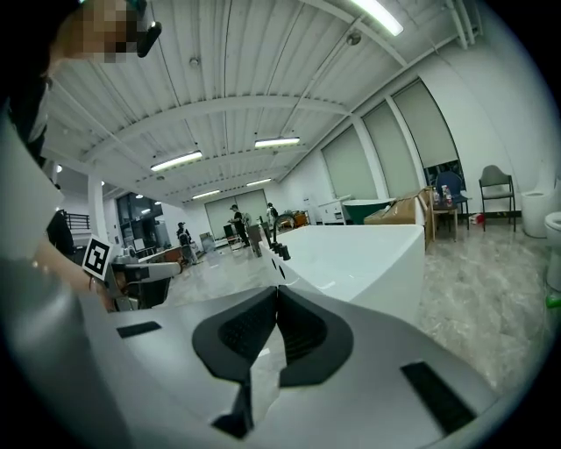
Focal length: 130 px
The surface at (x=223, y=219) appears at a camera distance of 216 in.
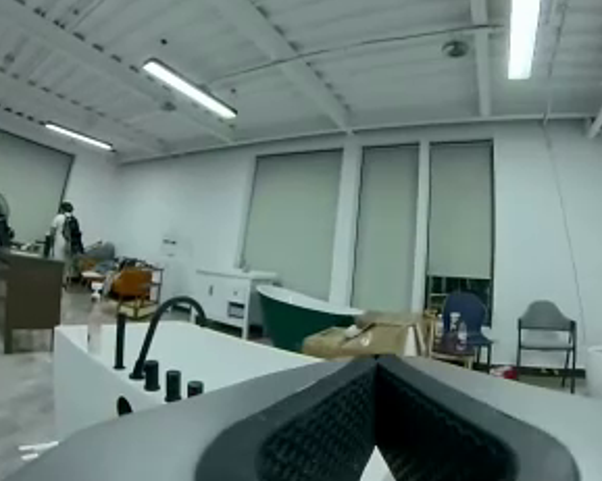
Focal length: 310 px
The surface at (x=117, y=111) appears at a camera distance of 176 in.
